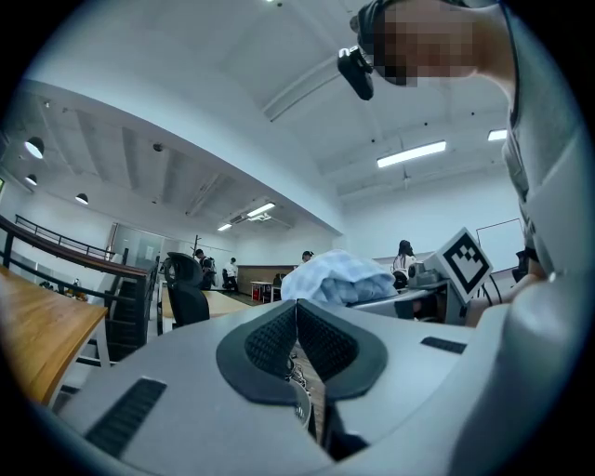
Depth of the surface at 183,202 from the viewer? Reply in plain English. It's roughly 4.54 m from the lens.
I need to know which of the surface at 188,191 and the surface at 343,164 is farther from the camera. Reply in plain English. I think the surface at 188,191.
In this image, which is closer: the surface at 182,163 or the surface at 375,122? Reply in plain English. The surface at 375,122.
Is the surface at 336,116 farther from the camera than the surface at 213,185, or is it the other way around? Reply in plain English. The surface at 213,185 is more distant.
